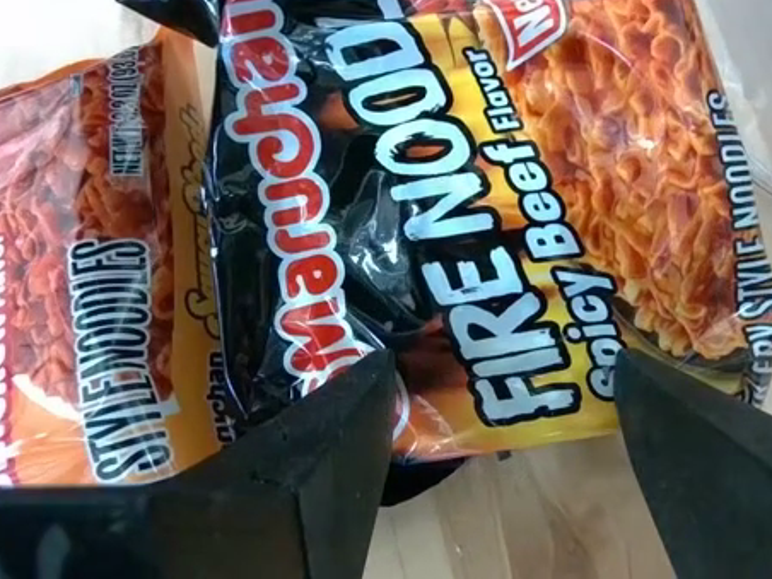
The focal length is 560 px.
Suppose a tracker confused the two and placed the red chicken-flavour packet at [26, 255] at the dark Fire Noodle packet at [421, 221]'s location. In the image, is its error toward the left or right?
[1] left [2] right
2
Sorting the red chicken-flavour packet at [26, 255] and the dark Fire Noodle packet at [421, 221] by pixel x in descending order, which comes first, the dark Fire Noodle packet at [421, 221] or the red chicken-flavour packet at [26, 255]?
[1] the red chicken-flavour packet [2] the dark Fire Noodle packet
2
